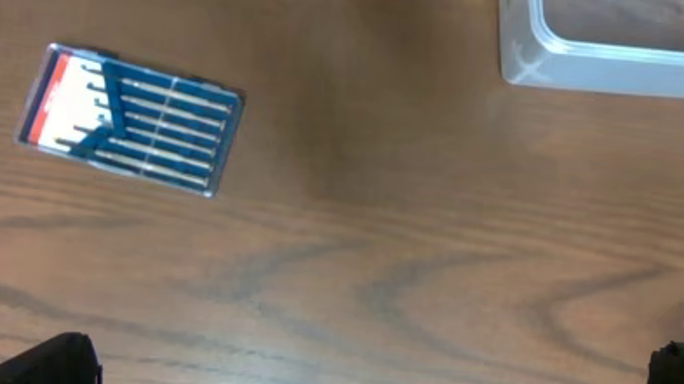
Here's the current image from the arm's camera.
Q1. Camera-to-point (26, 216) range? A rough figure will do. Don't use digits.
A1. Thirty-seven centimetres

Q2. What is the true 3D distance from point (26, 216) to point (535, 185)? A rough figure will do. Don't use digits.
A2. Thirty-four centimetres

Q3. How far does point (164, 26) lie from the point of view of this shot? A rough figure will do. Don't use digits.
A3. Thirty-nine centimetres

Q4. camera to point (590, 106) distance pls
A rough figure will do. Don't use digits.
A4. Forty centimetres

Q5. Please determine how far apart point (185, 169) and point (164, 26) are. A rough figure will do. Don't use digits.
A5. Ten centimetres

